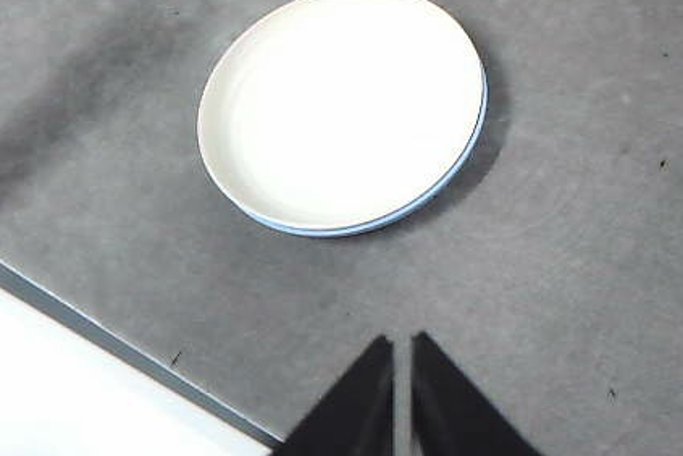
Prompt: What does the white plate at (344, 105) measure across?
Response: 20.0 centimetres

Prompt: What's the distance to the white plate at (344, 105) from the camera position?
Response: 52.7 centimetres

